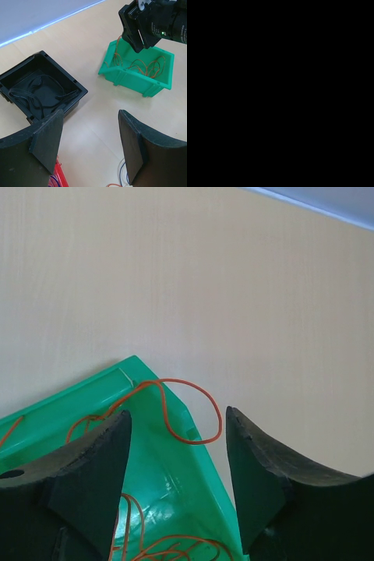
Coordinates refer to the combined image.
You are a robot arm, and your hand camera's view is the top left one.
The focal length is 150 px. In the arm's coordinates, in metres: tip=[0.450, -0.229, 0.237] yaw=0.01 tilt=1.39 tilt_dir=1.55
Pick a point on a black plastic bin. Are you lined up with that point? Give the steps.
Black plastic bin: pixel (41, 91)
Where the gripper would land, going straight down: (76, 149)
Error right in the image ≈ -0.096 m
Error up in the image ≈ 0.131 m
Image right, in the arm's axes = (cos(yaw), sin(yaw)) = (cos(0.01), sin(0.01)) = (1.000, 0.010)
Image up, in the arm's axes = (-sin(yaw), cos(yaw)) = (-0.010, 1.000)
Move = error right * image right + error up * image up = -0.096 * (1.000, 0.010) + 0.131 * (-0.010, 1.000) = (-0.097, 0.130) m
Goal = tip + move = (0.450, -0.229) + (-0.097, 0.130) = (0.353, -0.099) m
Distance to move = sqrt((-0.097)^2 + 0.130^2) = 0.162 m
Lined up (within 0.02 m)? 0.162 >= 0.02, so no
